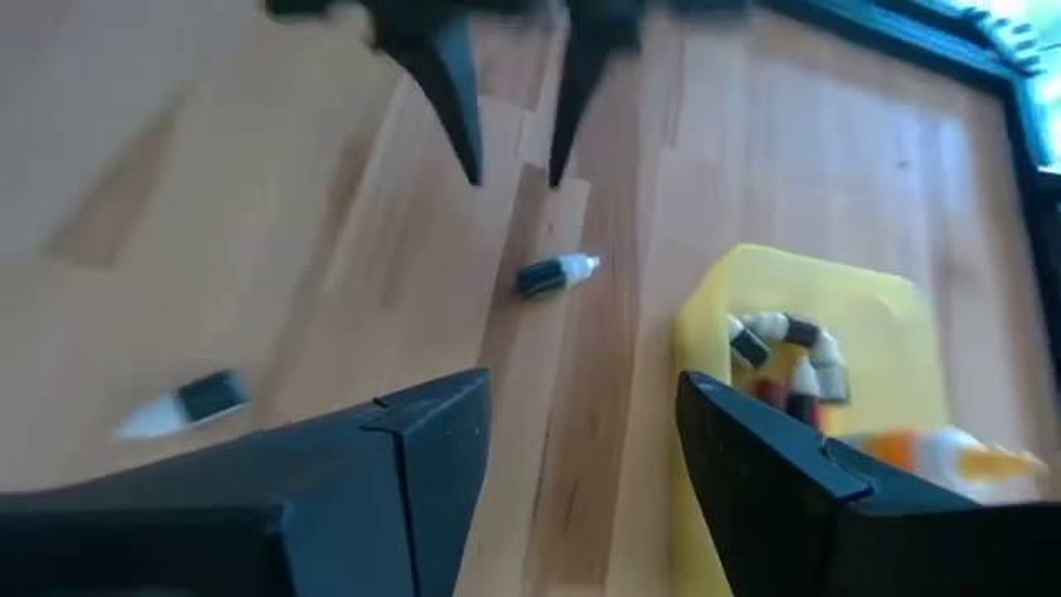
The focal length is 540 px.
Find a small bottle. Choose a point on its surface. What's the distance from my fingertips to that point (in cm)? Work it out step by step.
Where the fingertips would meet: pixel (593, 391), depth ~ 10.9 cm
Small bottle: pixel (554, 274), depth ~ 29.2 cm
Forward = object depth - fingertip depth = 29.2 - 10.9 = 18.3 cm
Right of the fingertips ~ -0.3 cm
Down from the fingertips ~ -3.2 cm
Distance = sqrt(forward**2 + right**2 + down**2) = sqrt(18.3**2 + (-0.3)**2 + (-3.2)**2) = 18.6 cm
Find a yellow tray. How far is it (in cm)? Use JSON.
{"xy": [859, 300], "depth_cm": 31.9}
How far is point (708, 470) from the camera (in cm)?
9.0
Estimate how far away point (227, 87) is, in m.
0.30
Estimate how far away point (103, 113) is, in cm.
27.7
